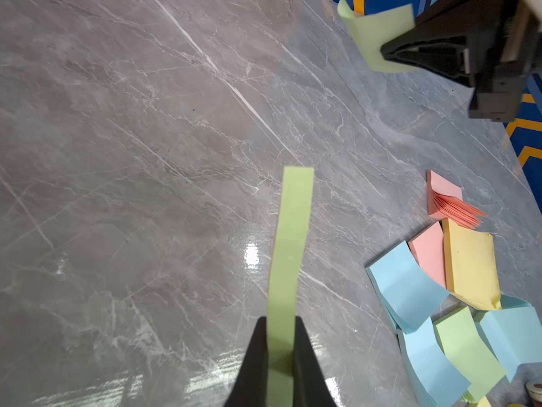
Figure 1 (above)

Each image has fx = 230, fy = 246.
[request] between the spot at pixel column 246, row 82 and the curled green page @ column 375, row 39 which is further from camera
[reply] spot at pixel column 246, row 82
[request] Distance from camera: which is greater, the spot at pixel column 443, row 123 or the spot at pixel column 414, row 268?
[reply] spot at pixel column 443, row 123
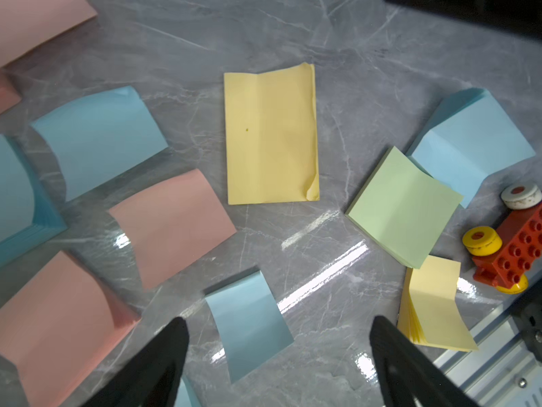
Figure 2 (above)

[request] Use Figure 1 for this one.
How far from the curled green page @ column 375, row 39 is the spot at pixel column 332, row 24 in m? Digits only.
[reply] 0.243
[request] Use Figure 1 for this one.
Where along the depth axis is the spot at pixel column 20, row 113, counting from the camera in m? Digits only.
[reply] 0.190
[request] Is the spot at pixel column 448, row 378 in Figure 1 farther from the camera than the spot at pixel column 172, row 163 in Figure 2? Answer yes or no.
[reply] yes
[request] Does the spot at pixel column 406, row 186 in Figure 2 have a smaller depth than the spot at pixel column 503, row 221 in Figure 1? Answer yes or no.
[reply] yes
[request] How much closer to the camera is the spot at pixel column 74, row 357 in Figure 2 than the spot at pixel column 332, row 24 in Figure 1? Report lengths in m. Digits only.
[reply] 0.219
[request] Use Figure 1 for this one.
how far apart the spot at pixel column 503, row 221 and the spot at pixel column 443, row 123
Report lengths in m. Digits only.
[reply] 0.209
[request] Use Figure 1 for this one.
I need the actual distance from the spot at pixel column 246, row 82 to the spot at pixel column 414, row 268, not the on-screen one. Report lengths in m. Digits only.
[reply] 0.308
